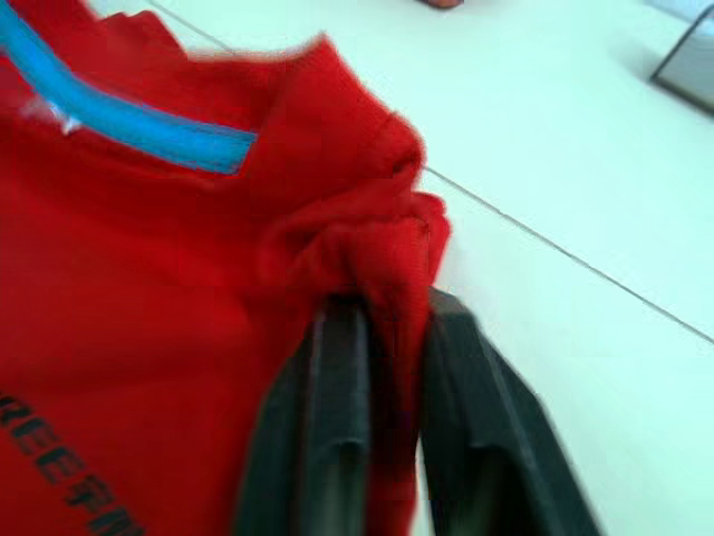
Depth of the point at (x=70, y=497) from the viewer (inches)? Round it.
Looks like 4 inches.

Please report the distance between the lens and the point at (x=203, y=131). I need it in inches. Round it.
Somewhere near 4 inches.

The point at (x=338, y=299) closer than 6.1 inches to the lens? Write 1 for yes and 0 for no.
1

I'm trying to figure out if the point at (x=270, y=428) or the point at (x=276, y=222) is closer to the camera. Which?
The point at (x=270, y=428), I think.

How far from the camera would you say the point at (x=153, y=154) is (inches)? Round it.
Roughly 5 inches.

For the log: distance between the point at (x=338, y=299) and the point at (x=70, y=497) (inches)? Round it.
My estimate is 3 inches.

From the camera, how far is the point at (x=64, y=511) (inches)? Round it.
It's 4 inches away.

